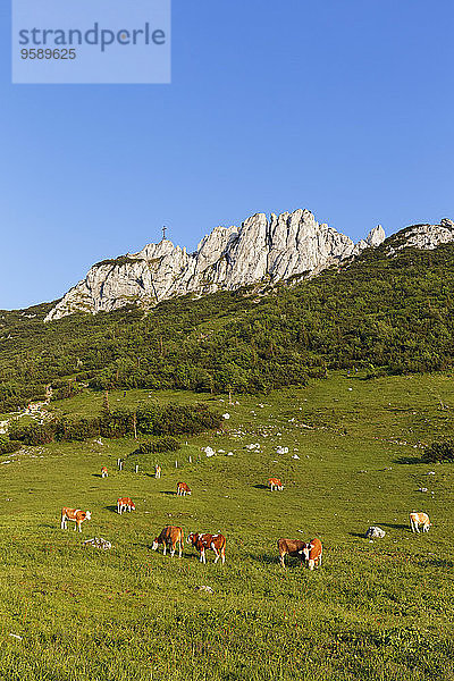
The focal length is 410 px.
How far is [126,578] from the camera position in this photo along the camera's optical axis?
14.2m

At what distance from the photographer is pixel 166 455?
42.0m

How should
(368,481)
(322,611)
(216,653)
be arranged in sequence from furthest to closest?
(368,481)
(322,611)
(216,653)

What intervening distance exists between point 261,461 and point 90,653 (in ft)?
113

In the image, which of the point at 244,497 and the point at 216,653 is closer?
the point at 216,653

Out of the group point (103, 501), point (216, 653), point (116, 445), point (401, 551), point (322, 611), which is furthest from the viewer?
point (116, 445)

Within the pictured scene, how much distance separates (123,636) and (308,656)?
4366 millimetres

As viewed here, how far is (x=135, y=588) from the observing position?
13492 mm

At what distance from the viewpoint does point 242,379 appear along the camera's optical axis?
243ft

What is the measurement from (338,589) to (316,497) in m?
18.4

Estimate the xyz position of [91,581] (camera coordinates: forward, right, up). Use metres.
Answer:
(13.53, -4.49, -7.98)

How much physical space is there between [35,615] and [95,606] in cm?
175

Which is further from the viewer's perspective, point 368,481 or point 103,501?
point 368,481

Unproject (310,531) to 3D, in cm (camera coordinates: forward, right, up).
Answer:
(2341, 478, -1095)

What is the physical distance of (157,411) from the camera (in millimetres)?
53969

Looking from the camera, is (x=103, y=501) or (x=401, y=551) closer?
(x=401, y=551)

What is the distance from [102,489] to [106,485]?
1651 millimetres

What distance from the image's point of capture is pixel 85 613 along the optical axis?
35.8 ft

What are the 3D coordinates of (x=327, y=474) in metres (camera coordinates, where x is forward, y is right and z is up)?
(37.72, 9.27, -12.41)

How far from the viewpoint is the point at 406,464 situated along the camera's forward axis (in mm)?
39000

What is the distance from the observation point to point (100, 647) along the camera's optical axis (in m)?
9.10

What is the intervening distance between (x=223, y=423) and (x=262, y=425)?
547cm

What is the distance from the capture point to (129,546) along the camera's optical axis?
1853cm
